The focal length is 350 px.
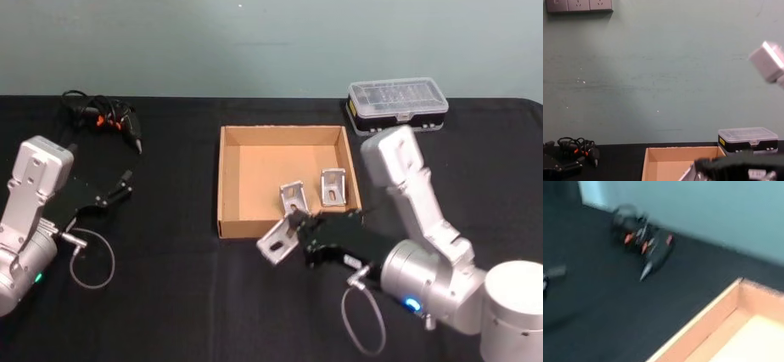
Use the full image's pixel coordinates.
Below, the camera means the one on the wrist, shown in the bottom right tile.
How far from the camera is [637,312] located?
0.444 meters

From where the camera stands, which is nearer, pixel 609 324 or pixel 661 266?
pixel 609 324

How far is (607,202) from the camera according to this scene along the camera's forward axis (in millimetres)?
1149

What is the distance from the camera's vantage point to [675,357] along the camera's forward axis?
1.149 ft

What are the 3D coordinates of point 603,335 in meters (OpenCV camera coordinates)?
(-0.071, 0.075, 0.406)

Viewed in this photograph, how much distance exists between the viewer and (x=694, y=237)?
1.994 feet

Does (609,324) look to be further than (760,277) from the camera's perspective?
No

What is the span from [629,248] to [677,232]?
95 millimetres

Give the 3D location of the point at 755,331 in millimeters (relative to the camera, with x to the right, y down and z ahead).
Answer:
(105, 69, 408)

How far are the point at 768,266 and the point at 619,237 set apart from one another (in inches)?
9.27

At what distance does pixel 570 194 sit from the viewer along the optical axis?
1027 mm

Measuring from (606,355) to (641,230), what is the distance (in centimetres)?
23.1

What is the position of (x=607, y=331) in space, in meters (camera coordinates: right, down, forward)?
(-0.066, 0.071, 0.413)

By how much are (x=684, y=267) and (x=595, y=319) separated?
165 mm

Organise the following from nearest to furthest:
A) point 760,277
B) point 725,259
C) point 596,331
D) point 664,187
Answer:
point 596,331, point 760,277, point 725,259, point 664,187

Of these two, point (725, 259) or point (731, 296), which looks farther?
point (725, 259)

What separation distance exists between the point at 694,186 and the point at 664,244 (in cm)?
40.8

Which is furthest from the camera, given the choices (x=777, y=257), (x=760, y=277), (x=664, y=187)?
(x=664, y=187)

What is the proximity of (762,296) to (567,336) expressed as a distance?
23.2cm

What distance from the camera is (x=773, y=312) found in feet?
1.355

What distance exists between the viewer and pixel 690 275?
0.512 m

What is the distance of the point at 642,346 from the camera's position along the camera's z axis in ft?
1.284

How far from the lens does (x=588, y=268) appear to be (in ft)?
1.755
